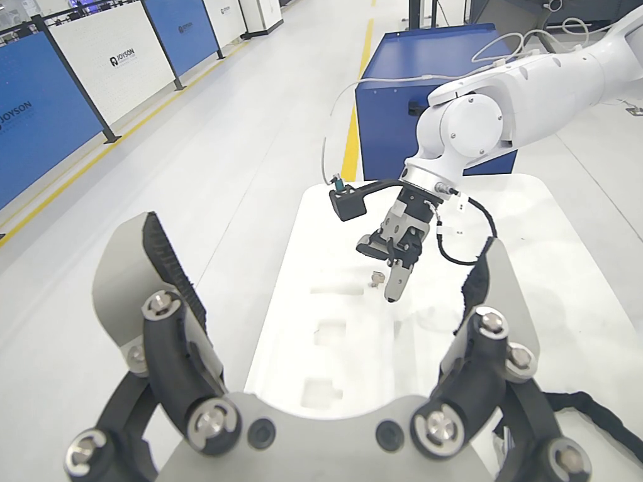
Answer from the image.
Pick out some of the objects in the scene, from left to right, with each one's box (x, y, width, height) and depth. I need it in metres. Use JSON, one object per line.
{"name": "white barrier panel", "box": [50, 2, 124, 122], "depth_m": 3.021}
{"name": "blue metal cabinet", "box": [355, 24, 160, 156], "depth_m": 0.803}

